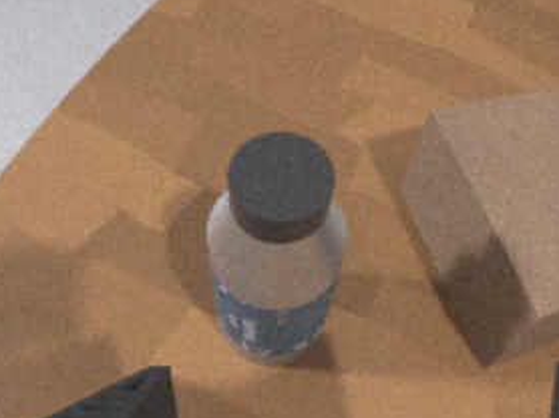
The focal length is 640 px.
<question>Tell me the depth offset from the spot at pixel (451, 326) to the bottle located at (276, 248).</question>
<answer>Approx. -0.09 meters.</answer>
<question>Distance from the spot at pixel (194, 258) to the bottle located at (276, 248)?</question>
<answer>Approx. 0.11 meters.</answer>
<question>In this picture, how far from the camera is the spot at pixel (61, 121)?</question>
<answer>Approx. 0.32 meters.</answer>
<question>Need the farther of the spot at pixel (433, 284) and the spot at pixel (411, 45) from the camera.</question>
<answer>The spot at pixel (411, 45).</answer>
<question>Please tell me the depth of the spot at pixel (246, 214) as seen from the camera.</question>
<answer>Approx. 0.17 meters.</answer>
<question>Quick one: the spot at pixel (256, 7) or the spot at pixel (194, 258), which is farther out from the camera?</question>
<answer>The spot at pixel (256, 7).</answer>
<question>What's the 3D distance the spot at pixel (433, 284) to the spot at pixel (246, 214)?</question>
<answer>Approx. 0.14 meters.</answer>
